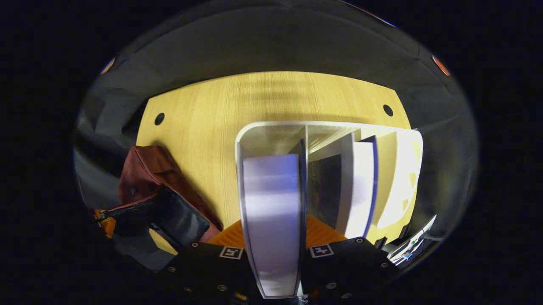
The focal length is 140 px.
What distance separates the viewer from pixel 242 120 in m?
0.349

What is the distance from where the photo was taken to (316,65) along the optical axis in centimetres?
30.9

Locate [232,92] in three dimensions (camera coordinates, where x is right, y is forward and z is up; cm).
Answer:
(-12.2, 36.1, 21.7)

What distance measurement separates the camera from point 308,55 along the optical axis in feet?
0.829

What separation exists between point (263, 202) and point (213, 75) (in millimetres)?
467

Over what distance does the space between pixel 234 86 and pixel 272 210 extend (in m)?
0.417

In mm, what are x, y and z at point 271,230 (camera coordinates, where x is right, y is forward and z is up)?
(-1, 82, -59)

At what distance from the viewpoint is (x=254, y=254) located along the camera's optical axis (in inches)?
2.92

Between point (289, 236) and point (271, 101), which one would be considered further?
point (271, 101)

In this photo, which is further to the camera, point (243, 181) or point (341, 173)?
point (341, 173)

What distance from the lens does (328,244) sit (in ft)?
0.221

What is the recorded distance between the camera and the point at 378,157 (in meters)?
0.102

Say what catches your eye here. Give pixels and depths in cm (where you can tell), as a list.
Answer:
- bookshelf [271, 131]: 16.3 cm
- schoolbag [146, 173]
- upright book [271, 220]: 8.5 cm

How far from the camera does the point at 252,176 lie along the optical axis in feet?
0.308

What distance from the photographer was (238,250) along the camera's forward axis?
2.62 inches

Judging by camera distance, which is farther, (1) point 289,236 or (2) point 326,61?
(2) point 326,61

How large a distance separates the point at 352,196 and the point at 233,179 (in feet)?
0.932

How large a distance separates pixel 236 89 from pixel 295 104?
18.7cm
